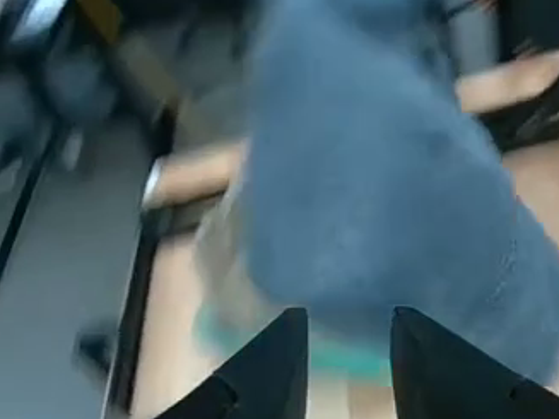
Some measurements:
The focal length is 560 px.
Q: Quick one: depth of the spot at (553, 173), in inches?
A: ~25.1 in
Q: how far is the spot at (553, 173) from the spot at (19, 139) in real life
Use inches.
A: ~122.4 in
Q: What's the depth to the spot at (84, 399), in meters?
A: ~1.747 m
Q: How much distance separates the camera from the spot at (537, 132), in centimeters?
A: ~66.7 cm
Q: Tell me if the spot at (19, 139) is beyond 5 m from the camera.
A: no
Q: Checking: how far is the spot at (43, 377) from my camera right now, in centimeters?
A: ~187.4 cm
